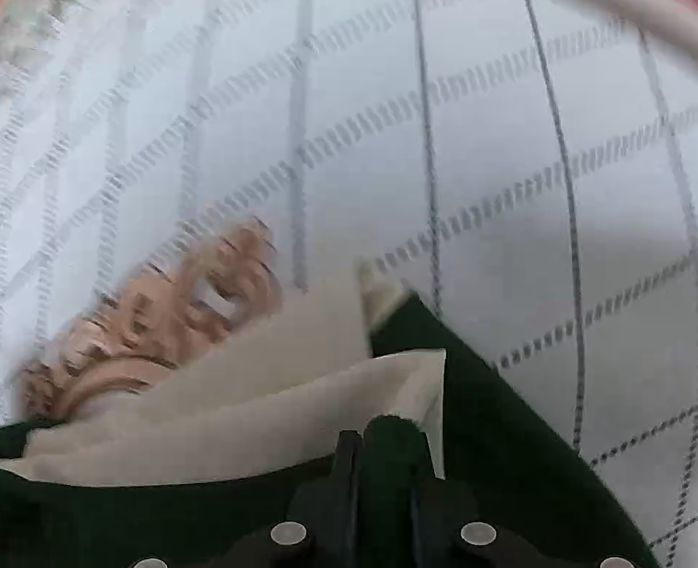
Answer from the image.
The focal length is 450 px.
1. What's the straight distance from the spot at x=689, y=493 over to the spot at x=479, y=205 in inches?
5.3
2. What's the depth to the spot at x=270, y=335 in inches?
6.4
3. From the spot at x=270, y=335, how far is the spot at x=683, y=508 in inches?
6.7
